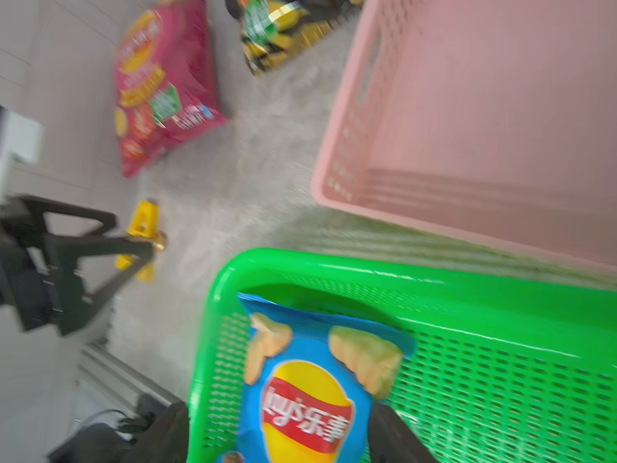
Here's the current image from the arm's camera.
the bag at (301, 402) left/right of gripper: Right
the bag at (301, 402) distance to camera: 9.7 in
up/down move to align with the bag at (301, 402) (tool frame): Down: 5.2 in
